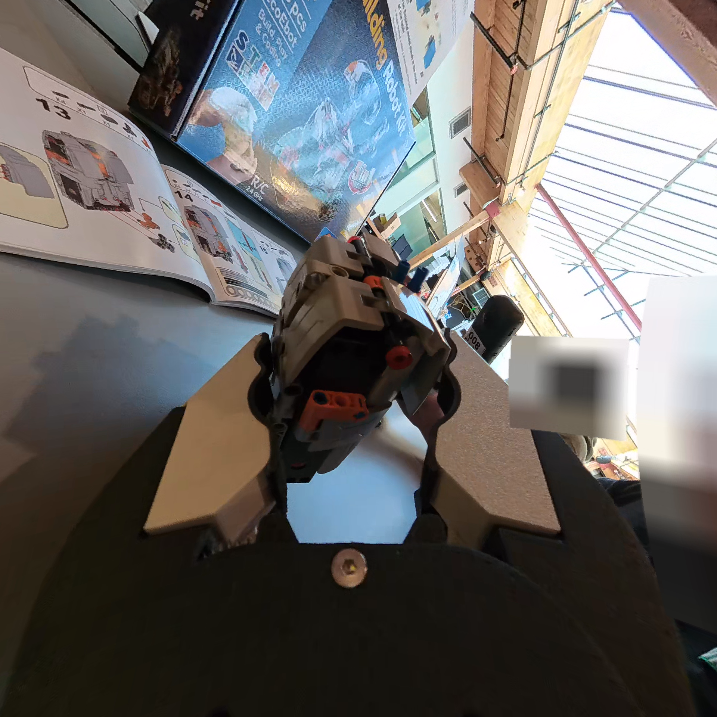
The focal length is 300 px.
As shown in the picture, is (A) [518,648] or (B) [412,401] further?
(B) [412,401]

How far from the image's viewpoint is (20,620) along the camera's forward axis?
2.89 inches

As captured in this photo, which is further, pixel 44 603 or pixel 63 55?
pixel 63 55

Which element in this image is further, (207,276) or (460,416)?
(207,276)

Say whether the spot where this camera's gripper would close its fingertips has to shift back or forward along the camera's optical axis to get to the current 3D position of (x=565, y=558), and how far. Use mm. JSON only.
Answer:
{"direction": "back", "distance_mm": 98}

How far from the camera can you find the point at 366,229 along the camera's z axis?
290.3 cm

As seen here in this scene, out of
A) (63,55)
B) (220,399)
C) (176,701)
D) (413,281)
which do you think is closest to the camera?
(176,701)

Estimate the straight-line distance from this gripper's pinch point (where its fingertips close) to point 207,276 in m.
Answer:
0.122

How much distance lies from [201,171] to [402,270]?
0.918 ft

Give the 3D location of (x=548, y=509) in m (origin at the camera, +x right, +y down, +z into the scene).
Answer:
(0.039, 0.031, 0.062)

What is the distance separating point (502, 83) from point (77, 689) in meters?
6.389

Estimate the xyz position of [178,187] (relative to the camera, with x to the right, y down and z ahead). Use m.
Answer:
(-0.136, -0.129, 0.227)

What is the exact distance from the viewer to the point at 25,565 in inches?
3.08

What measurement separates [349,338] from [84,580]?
77 millimetres

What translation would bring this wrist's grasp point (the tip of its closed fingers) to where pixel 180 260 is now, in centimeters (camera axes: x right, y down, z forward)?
(-9.9, -4.1, 1.6)

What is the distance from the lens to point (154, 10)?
0.445 metres

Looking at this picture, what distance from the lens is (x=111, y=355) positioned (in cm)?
12.5

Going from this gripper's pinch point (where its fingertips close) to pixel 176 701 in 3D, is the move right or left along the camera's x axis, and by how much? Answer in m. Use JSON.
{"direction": "left", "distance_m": 0.022}

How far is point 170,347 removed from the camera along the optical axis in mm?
153

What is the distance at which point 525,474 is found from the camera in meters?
0.069

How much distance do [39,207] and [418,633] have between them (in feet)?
0.628

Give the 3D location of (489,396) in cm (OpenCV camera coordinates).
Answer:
(4.0, 1.2, 9.2)

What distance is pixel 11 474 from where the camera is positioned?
0.084m

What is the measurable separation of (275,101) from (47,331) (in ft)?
0.861

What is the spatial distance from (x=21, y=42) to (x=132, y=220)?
131 mm

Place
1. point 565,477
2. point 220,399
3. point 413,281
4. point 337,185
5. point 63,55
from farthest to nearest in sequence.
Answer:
point 337,185, point 63,55, point 413,281, point 220,399, point 565,477

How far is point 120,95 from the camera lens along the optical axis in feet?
0.767
